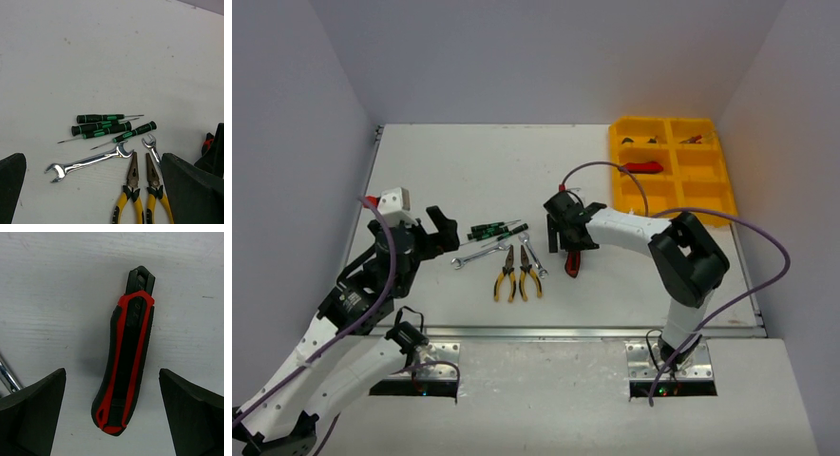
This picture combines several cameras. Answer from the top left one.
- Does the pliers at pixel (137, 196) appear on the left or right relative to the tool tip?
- right
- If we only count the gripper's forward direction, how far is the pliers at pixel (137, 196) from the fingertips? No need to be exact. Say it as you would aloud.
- nine centimetres
